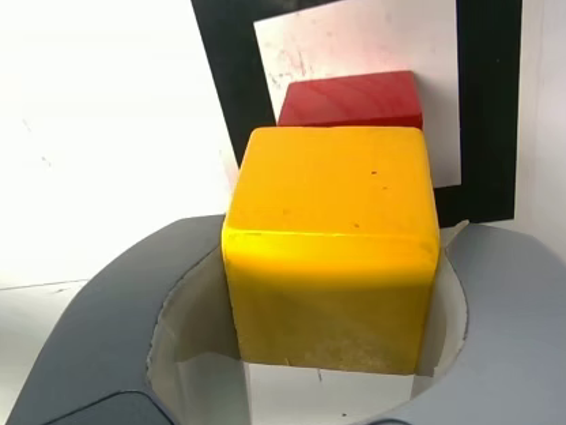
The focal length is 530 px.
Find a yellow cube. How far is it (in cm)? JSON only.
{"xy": [332, 244], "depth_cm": 9.6}
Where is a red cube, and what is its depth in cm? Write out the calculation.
Pixel: (348, 98)
Opposite edges: (285, 97), (420, 100)
Size in pixels = √((420 − 285)² + (100 − 97)²) = 135 px
Real size ≈ 4.1 cm
Depth = focal length × real size ÷ size in pixels = 530 × 4.1 ÷ 135 = 16.1 cm
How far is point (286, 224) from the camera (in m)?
0.10
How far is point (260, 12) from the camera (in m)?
0.17
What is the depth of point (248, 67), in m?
0.18
